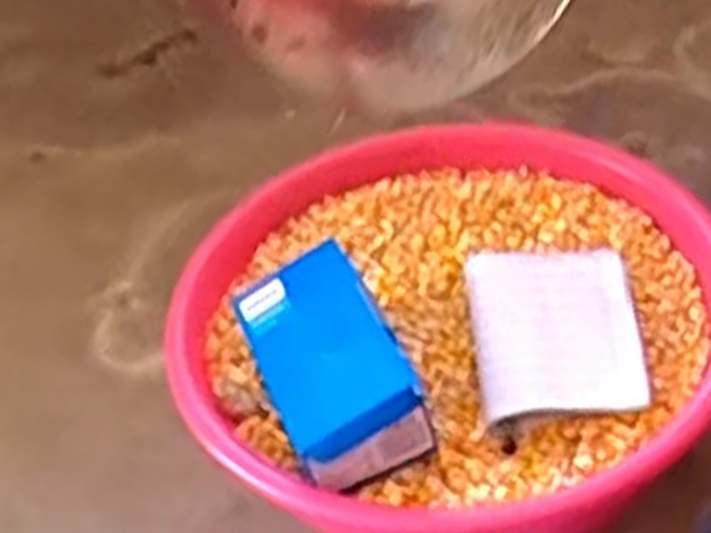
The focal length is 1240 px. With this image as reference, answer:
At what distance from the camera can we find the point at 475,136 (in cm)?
93.0

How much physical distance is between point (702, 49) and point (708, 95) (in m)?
0.113

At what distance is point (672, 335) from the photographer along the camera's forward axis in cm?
79.4

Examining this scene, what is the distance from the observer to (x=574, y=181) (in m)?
0.913

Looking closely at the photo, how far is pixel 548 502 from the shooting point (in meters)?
0.702

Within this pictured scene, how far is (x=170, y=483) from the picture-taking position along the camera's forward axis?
877 mm

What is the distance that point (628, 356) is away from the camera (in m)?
0.777

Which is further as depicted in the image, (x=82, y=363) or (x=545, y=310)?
(x=82, y=363)

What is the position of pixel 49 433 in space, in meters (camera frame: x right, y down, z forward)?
(-0.214, 0.120, 0.926)

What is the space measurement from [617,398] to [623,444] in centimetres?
2.9

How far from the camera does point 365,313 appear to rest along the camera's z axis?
2.404ft

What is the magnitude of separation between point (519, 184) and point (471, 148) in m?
0.053

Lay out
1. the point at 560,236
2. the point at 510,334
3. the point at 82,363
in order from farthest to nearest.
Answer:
the point at 82,363
the point at 560,236
the point at 510,334

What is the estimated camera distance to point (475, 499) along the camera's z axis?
0.715 metres

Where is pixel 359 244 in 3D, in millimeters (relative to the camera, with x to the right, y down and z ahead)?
(4, -15, 879)

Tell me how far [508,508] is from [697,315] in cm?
20.6

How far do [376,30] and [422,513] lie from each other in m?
0.555

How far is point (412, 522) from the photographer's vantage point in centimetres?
69.7

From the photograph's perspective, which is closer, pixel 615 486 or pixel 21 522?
pixel 615 486

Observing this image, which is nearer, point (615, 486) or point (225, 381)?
point (615, 486)

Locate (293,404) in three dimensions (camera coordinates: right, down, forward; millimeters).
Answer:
(-35, 81, 738)

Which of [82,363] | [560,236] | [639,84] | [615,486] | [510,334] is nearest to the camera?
[615,486]

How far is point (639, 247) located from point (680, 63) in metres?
0.427
